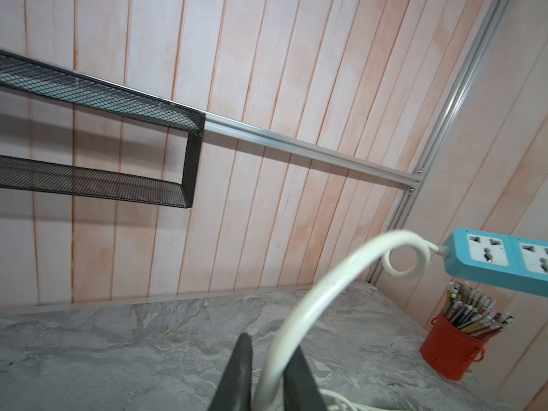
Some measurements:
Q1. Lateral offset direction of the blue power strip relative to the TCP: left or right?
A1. Right

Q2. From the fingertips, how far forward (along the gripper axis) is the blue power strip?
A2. 141 mm

